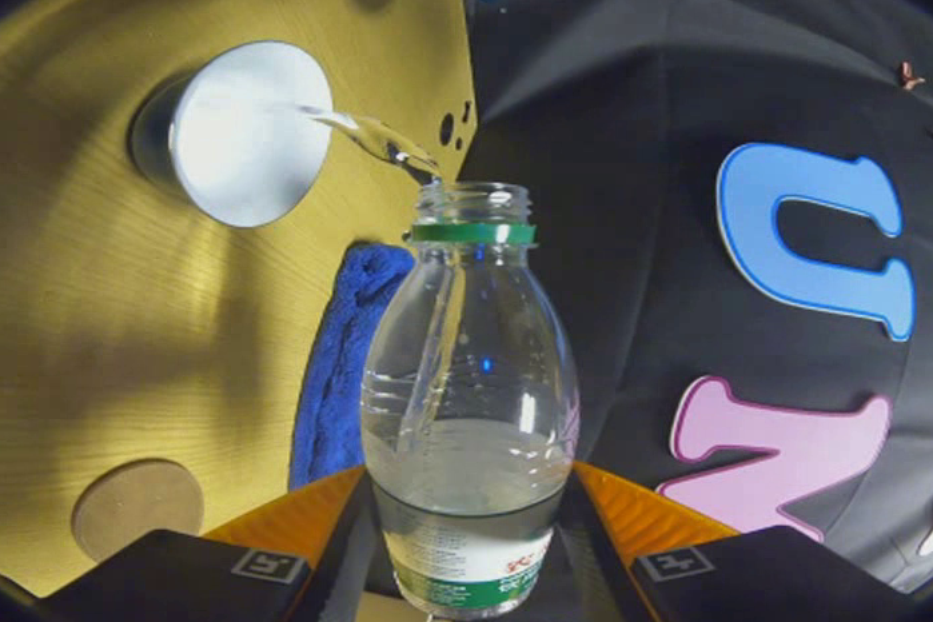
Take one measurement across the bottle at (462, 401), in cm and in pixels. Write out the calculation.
True size ≈ 5.8 cm
Edge pixels: (361, 401), (577, 401)
Apparent size = 577 - 361 = 216 px
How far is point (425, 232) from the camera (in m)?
0.10
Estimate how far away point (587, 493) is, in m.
0.11
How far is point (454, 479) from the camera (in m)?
0.10
